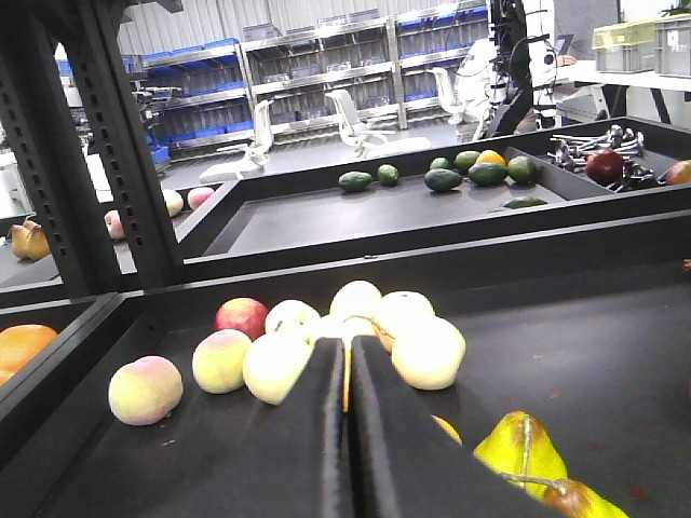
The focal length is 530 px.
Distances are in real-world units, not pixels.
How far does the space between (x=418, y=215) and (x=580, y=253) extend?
459mm

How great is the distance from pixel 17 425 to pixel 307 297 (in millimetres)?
409

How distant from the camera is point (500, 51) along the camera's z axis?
7.933 ft

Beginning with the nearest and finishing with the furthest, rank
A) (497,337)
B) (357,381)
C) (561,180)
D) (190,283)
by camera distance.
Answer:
(357,381) < (497,337) < (190,283) < (561,180)

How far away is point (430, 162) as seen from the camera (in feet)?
5.231

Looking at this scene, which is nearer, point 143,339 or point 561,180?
point 143,339

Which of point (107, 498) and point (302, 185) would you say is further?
point (302, 185)

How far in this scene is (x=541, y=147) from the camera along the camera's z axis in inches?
61.87

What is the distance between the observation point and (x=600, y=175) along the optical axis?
1.184 meters

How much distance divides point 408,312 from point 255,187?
1076 mm

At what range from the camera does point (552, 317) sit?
2.320 feet

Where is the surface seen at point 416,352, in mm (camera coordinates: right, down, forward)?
(80, 117, 579)

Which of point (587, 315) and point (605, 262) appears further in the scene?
point (605, 262)

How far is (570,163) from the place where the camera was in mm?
1345

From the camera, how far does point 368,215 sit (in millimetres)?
1285

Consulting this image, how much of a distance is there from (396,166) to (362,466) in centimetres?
154.5

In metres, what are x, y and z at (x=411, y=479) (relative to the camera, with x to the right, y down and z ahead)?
(0.009, 0.029, 0.066)

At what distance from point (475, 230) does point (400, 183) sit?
25.54 inches

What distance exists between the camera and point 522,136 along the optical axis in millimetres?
1569

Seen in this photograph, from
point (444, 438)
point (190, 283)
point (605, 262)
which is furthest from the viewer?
point (190, 283)

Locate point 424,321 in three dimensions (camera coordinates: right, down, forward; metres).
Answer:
(0.094, 0.088, 0.607)

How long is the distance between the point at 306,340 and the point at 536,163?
2.937 feet

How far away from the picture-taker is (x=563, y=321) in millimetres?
694
